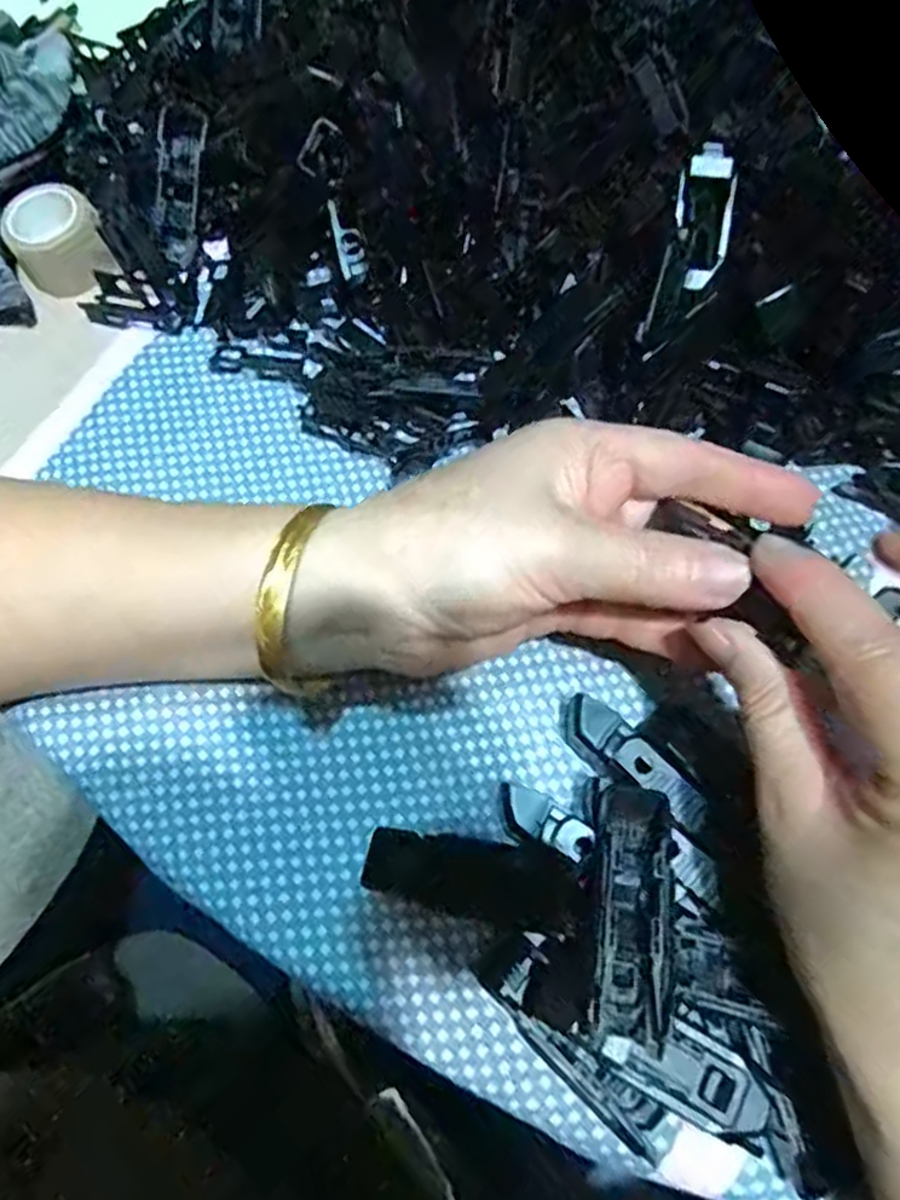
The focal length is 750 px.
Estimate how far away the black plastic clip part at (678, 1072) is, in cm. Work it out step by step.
Edges: (608, 1036), (760, 1134)
Actual size: about 4.8 cm
Size in pixels = sqrt((760 - 608)^2 + (1134 - 1036)^2) = 181 px
Distance = focal length * actual size / size in pixels = 750 * 4.8 / 181 = 19.9 cm
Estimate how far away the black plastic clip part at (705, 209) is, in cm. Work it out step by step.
Edges: (713, 143), (693, 294)
Actual size: about 5.6 cm
Size in pixels = sqrt((713 - 693)^2 + (294 - 143)^2) = 152 px
Distance = focal length * actual size / size in pixels = 750 * 5.6 / 152 = 27.6 cm
